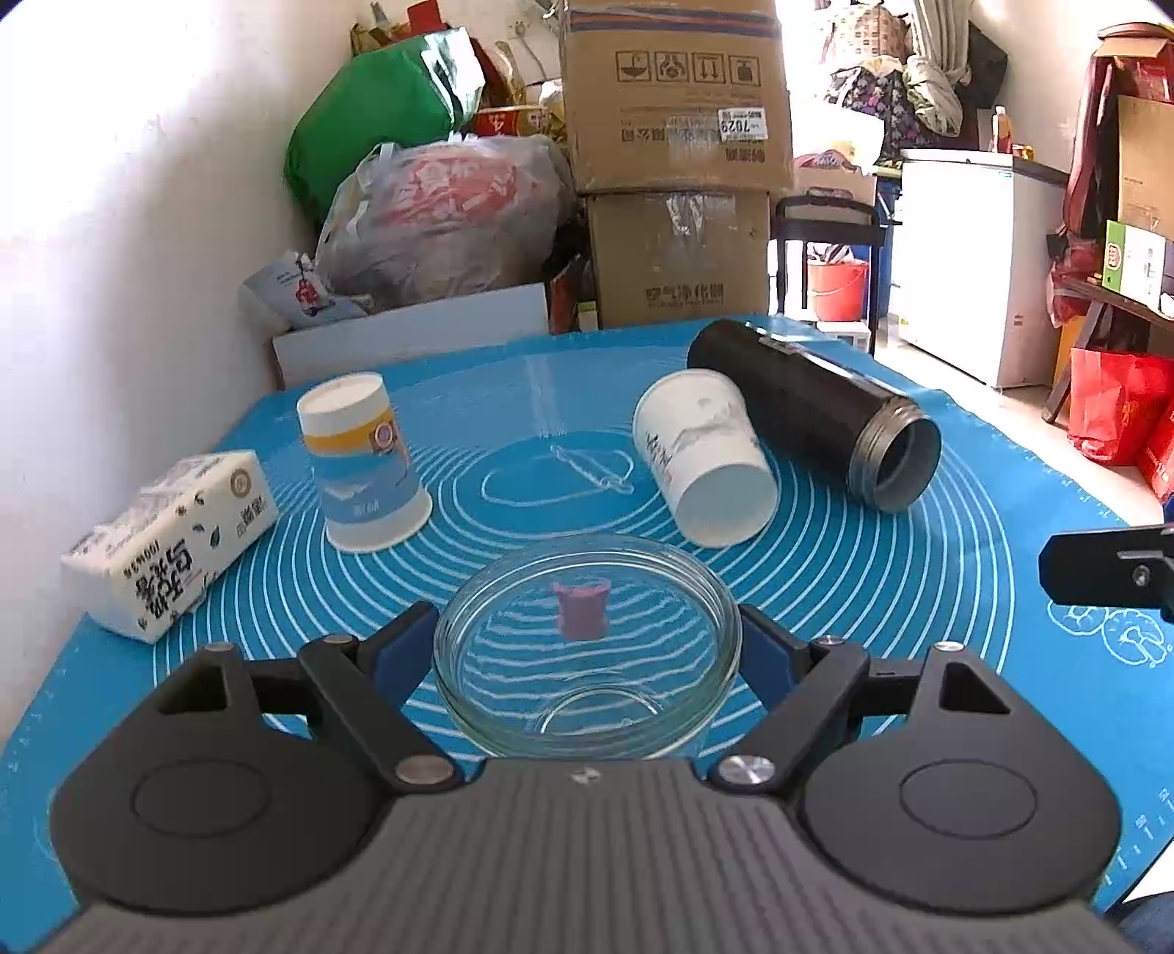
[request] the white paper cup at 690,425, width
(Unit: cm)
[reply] Around 5.2 centimeters, I'd say.
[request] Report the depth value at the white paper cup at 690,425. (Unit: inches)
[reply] The depth is 10.1 inches.
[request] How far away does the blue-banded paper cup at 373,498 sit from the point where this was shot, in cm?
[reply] Somewhere near 27.6 centimeters.
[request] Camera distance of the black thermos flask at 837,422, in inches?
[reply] Roughly 10.3 inches.
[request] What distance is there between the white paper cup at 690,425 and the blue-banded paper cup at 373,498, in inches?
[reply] Roughly 6.6 inches.
